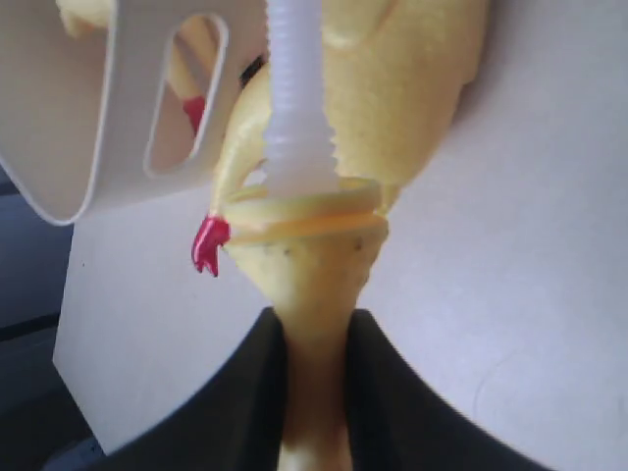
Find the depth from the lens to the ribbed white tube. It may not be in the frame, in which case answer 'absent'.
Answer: approx. 101 millimetres
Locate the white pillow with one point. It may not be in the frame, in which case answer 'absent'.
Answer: absent
